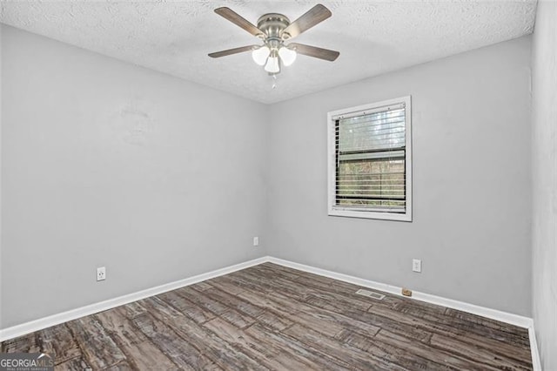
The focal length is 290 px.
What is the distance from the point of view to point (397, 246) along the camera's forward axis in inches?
128

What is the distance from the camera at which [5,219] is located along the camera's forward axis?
7.66 ft

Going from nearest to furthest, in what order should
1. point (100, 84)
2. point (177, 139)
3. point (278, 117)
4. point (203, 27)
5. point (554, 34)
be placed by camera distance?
1. point (554, 34)
2. point (203, 27)
3. point (100, 84)
4. point (177, 139)
5. point (278, 117)

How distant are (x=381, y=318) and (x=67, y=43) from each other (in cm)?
378

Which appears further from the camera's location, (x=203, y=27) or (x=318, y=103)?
(x=318, y=103)

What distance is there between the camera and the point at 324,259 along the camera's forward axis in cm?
389

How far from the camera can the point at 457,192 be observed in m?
2.85

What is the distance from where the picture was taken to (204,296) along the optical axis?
319cm

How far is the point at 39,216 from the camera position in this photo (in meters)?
2.50

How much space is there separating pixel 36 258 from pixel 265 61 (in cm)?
251

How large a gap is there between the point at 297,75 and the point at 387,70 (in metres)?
1.00

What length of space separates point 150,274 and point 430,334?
2793 millimetres

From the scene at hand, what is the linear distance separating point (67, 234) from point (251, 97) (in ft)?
9.28

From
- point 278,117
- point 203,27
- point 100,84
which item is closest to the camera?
point 203,27

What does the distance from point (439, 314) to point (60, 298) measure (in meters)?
3.43

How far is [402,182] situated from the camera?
3.27 m

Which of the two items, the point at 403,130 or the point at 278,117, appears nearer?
the point at 403,130

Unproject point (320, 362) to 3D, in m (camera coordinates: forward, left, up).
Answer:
(2.03, -0.29, -1.23)

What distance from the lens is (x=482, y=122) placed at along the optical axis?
8.84 ft

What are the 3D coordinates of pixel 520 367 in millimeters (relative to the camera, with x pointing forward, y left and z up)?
(1952, -1607, -1208)

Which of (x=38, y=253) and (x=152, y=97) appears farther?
(x=152, y=97)

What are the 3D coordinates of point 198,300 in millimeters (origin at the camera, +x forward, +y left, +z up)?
(3076, 835, -1209)

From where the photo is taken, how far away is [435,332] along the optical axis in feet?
7.90
